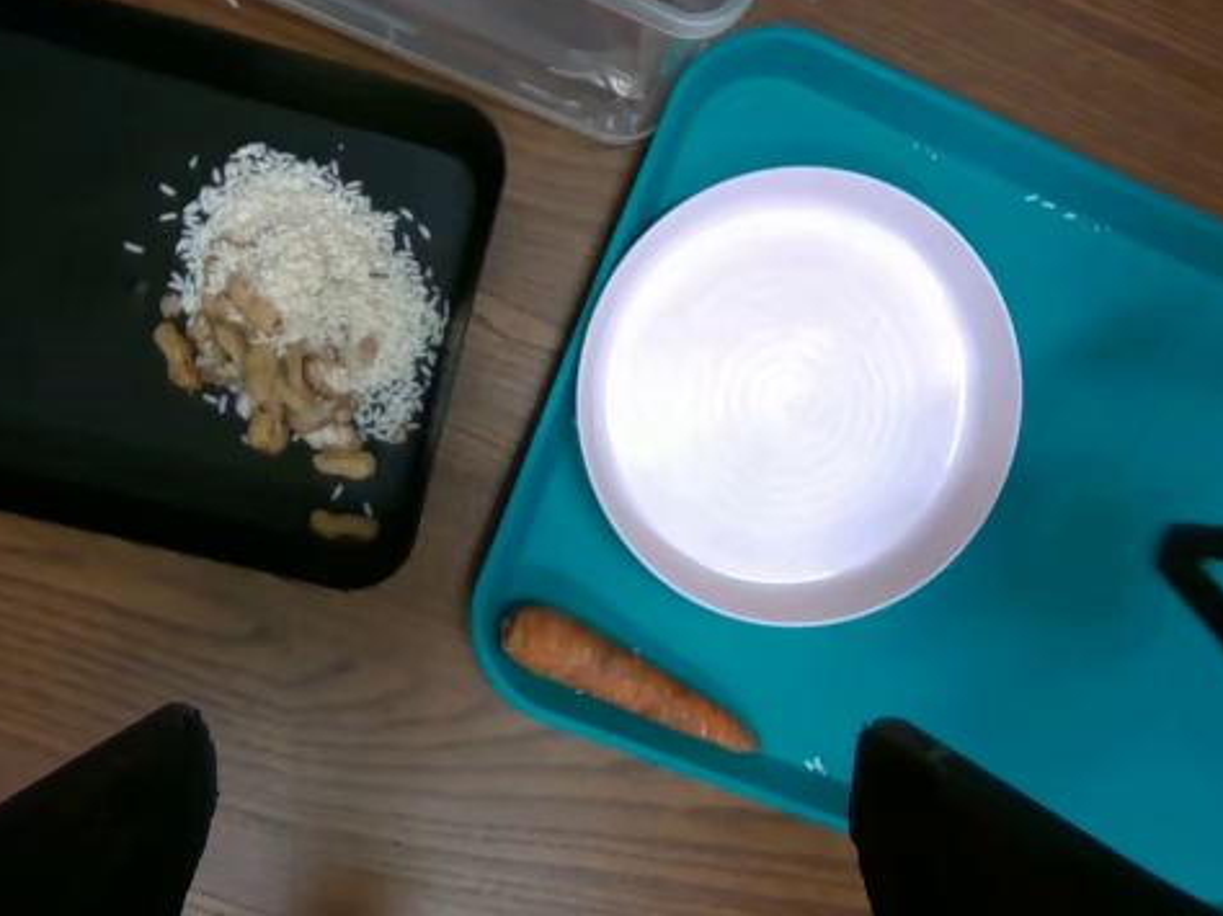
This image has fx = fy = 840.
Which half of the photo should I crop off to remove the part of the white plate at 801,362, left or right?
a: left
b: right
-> b
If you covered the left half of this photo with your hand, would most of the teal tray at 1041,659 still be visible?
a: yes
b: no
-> a
